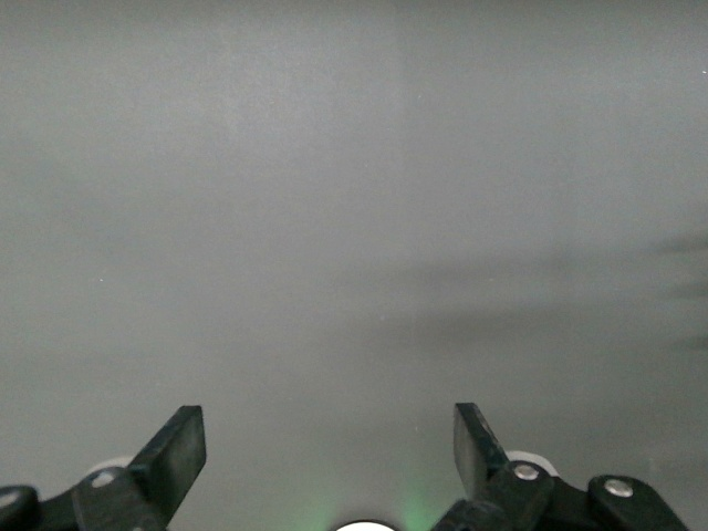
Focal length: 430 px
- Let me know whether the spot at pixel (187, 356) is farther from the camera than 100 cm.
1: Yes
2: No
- 2
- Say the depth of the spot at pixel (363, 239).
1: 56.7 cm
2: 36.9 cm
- 1
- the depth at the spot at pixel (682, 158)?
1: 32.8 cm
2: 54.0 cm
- 2
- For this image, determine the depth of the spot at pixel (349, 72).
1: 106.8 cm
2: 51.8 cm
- 2
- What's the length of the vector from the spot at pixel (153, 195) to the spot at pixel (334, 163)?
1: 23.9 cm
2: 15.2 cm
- 1
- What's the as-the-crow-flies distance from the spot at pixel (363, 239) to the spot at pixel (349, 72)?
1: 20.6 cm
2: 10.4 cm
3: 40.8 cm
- 1
